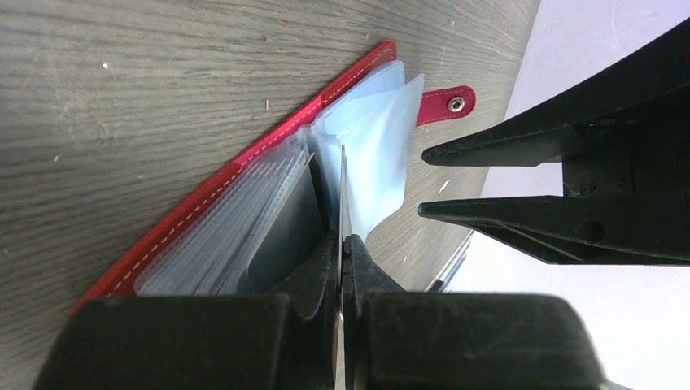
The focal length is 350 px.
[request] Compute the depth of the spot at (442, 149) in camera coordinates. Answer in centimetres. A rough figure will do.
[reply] 18 cm
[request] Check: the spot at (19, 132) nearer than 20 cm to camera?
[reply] Yes
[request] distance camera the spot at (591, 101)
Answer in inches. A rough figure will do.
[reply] 5 in
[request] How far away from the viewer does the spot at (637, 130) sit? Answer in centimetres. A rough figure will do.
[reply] 14 cm
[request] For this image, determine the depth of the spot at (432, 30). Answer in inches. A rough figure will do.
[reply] 8 in
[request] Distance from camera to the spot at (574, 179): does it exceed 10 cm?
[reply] Yes
